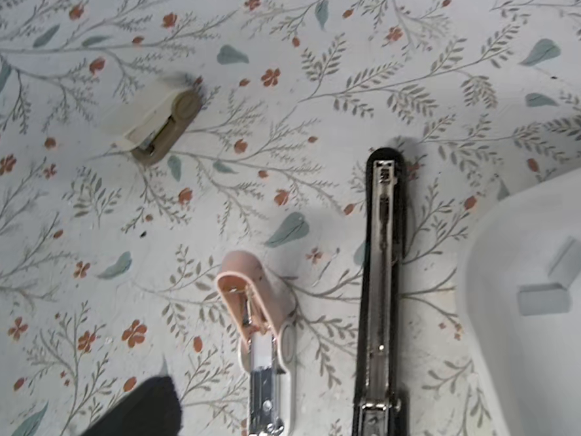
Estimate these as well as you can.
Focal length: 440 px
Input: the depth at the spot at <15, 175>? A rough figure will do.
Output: Approx. 0.43 metres.
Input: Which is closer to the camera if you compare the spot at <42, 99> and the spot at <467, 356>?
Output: The spot at <467, 356>.
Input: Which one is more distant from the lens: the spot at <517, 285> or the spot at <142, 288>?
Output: The spot at <142, 288>.
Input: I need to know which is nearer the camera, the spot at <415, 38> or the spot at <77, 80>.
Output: The spot at <415, 38>.
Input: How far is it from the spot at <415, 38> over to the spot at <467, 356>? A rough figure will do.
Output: Approx. 0.22 metres.
